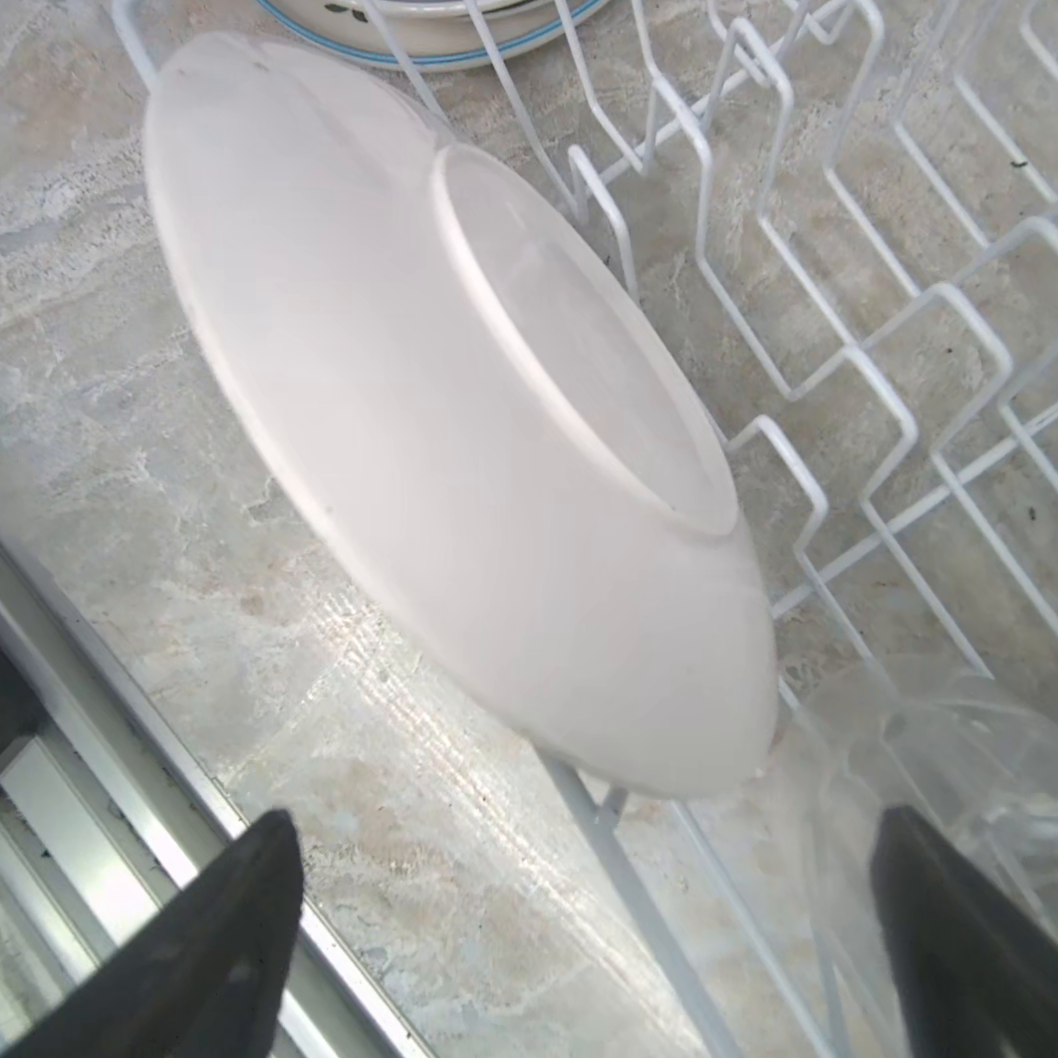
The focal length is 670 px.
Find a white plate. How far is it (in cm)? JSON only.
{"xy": [469, 408], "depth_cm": 9.7}
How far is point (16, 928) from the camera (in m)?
0.246
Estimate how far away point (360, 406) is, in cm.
8.6
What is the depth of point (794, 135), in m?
0.251
